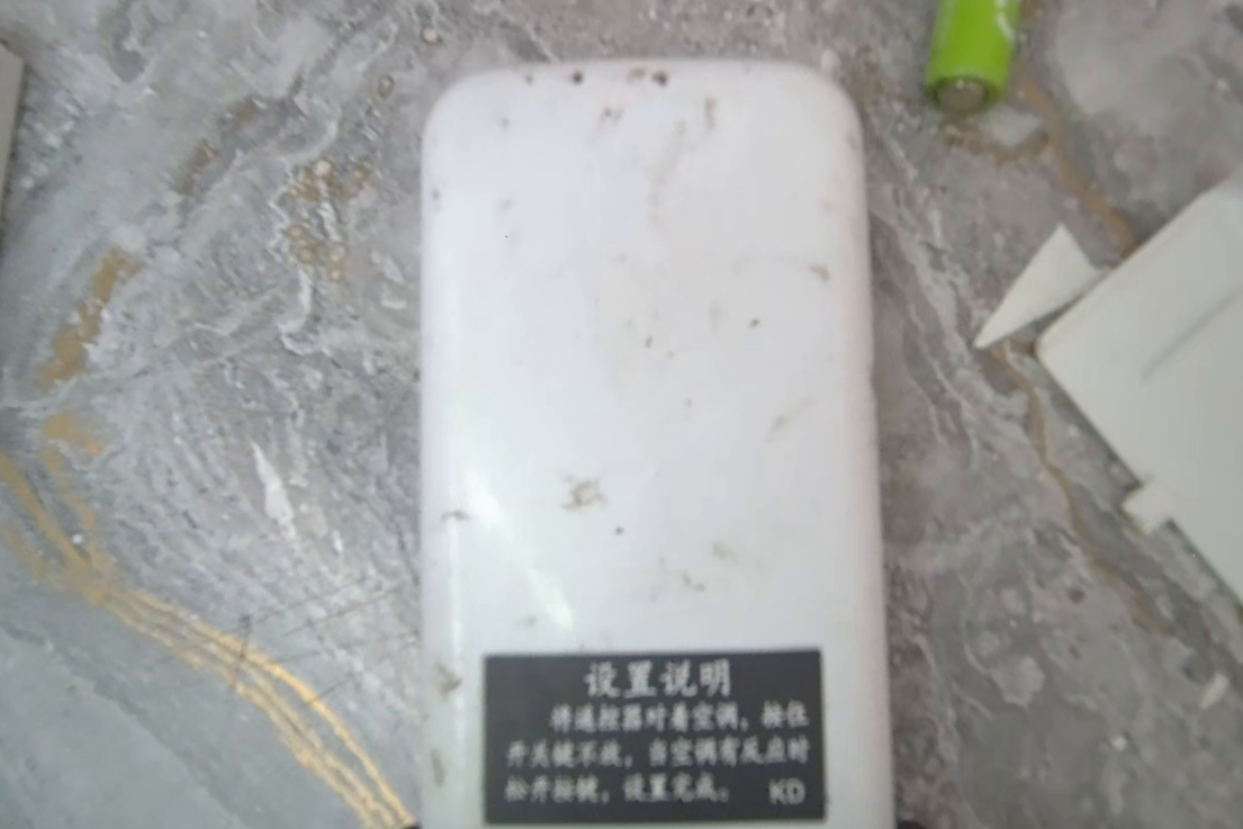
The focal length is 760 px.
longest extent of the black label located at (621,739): 0.036 m.
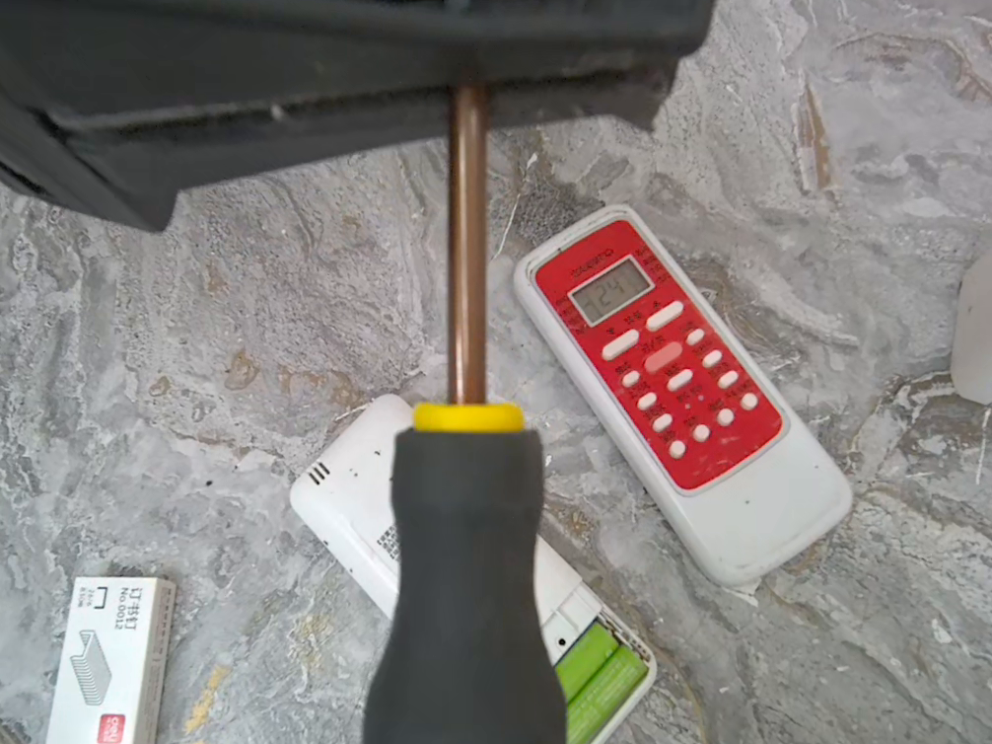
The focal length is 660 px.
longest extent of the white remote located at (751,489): 0.133 m.
